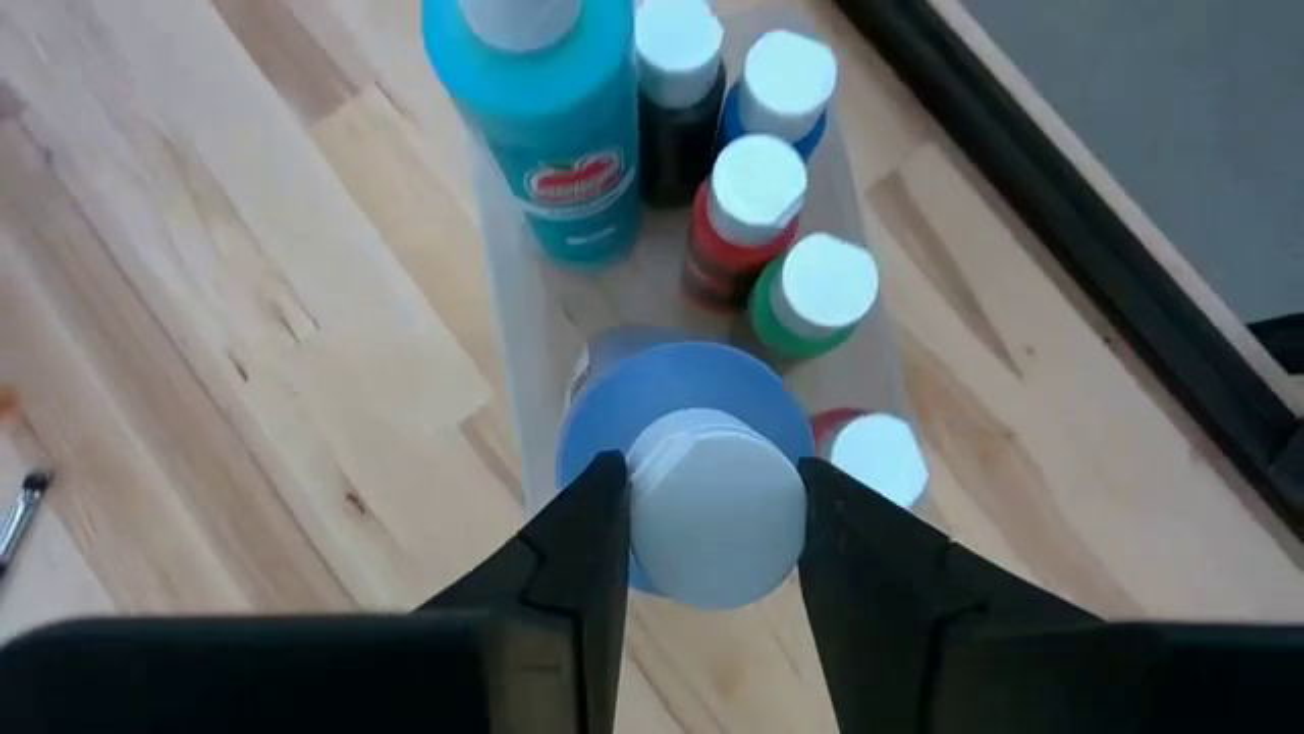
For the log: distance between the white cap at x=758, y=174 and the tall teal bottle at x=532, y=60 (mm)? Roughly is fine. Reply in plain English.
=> Roughly 71 mm in a straight line.
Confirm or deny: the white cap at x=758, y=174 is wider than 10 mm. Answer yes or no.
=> yes
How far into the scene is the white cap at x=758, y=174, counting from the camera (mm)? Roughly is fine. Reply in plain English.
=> 187 mm or so.
